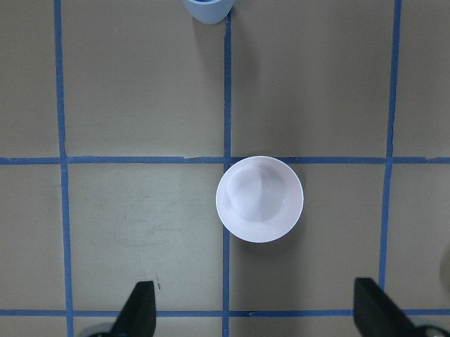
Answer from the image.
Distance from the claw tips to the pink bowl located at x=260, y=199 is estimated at 32.6 cm.
